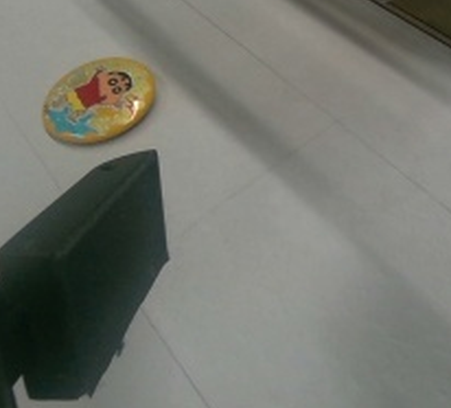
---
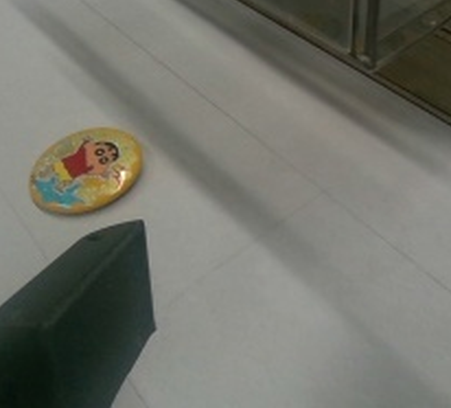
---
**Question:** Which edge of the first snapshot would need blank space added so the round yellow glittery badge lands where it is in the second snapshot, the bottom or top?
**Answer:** top

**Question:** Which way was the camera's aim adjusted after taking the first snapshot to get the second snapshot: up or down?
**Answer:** up

